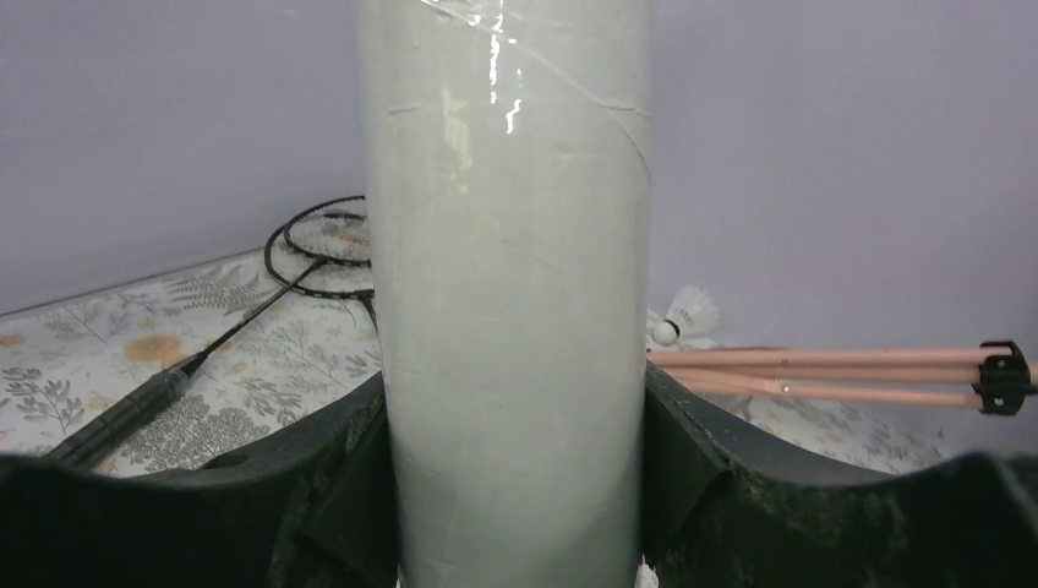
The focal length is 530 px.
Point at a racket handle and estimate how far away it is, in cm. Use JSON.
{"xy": [88, 446], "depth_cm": 37.6}
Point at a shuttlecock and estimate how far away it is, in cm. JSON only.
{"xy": [679, 330], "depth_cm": 64.0}
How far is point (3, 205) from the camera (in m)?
0.542
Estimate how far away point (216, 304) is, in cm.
57.3
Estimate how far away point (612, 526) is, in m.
0.104
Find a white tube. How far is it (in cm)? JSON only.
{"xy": [506, 121], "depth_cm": 8.3}
